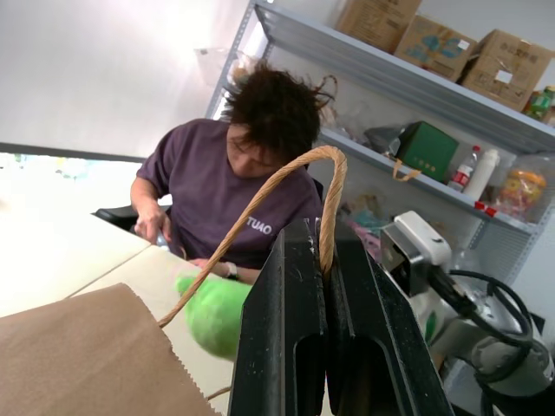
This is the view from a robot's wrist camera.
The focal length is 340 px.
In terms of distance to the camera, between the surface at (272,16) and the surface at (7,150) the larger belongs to the surface at (272,16).
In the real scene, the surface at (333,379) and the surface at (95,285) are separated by four hundred seventy-nine millimetres, point to point.
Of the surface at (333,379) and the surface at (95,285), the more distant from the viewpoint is the surface at (95,285).
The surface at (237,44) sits one thousand four hundred sixty millimetres from the camera.
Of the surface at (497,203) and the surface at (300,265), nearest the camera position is the surface at (300,265).
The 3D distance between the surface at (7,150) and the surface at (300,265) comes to one thousand seventy-five millimetres.
